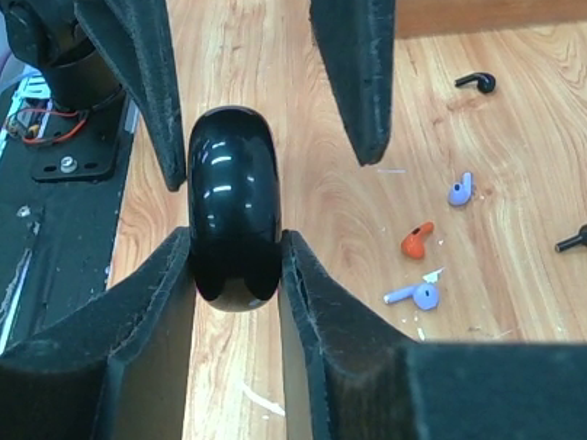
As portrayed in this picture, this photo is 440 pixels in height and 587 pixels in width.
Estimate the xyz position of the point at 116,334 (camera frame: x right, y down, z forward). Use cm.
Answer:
(-2.5, 1.6, 8.1)

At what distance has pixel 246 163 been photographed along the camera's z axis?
0.398 ft

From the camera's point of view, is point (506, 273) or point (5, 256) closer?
point (506, 273)

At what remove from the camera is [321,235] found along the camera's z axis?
0.411m

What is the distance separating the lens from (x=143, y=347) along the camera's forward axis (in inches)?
3.03

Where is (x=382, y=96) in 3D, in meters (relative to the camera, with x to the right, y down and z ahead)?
(0.022, -0.031, 0.142)

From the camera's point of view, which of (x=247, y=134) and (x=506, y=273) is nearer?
(x=247, y=134)

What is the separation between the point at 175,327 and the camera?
103 millimetres

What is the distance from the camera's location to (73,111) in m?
0.483

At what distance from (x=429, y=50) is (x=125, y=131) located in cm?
28.6

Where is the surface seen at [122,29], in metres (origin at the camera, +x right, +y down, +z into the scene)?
(-0.051, -0.056, 0.161)

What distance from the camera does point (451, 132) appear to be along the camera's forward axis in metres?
0.457

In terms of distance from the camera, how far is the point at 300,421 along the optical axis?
8.3cm

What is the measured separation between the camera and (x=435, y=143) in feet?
1.484

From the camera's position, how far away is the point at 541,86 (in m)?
0.479

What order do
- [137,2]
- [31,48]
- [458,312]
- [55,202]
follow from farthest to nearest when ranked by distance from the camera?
[55,202]
[31,48]
[458,312]
[137,2]

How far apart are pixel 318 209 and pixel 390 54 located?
11.25 inches

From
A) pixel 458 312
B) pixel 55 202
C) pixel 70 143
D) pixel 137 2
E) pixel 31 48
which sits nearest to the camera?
pixel 137 2

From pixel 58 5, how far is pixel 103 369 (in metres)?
0.397

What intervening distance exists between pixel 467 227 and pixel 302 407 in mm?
351

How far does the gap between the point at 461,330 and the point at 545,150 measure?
0.169 m

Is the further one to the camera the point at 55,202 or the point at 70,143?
the point at 70,143
